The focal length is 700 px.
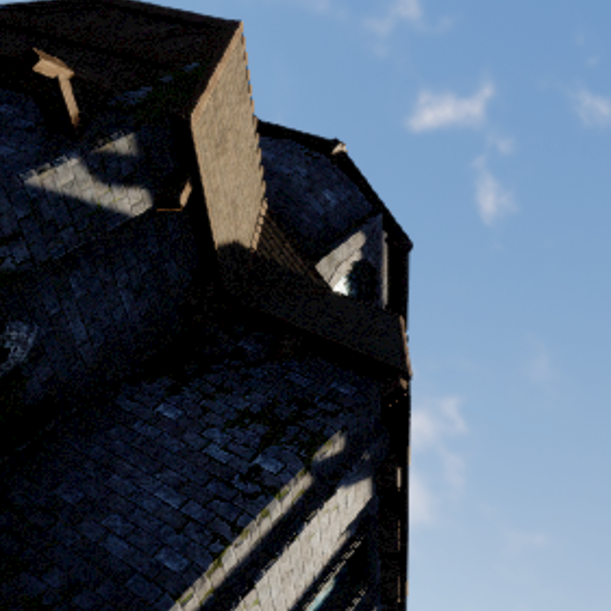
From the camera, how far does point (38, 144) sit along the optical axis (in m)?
7.99

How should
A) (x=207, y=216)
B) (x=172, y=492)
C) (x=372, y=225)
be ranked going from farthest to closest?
(x=372, y=225), (x=207, y=216), (x=172, y=492)

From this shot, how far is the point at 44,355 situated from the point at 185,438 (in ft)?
6.07

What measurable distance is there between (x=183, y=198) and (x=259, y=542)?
402 centimetres

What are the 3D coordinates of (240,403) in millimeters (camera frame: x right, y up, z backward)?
(-779, -1265, -8902)

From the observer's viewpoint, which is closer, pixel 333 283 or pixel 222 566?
pixel 222 566

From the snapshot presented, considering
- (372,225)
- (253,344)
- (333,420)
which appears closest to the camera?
(333,420)

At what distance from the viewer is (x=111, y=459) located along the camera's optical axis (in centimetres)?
835

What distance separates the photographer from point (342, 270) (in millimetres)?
14666

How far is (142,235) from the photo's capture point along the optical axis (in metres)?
9.11

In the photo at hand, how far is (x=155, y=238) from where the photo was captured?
929 centimetres

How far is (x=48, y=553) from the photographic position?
7.40 metres

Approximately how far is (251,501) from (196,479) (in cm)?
73

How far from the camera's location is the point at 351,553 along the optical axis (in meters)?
9.68

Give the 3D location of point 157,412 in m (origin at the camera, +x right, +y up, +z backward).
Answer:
(-1.78, -1.36, -8.92)

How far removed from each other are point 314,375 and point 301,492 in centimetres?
170

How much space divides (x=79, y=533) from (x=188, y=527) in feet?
3.67

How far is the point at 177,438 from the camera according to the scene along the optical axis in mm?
8523

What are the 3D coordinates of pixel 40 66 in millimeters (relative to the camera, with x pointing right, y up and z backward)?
(-2444, 2223, -7216)

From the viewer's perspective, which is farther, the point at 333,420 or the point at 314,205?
the point at 314,205

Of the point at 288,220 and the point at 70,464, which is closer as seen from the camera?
the point at 70,464

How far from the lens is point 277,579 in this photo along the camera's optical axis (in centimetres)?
786

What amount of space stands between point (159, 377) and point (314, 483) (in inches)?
102
